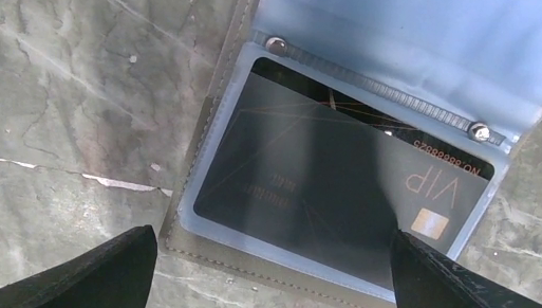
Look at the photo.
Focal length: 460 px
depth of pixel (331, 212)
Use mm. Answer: 147 mm
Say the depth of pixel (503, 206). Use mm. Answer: 162 mm
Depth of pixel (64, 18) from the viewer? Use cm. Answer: 14.7 cm
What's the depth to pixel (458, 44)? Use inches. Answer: 5.2 in
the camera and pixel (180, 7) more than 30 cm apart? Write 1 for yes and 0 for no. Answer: 0
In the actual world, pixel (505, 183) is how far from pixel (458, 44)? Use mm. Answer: 58 mm
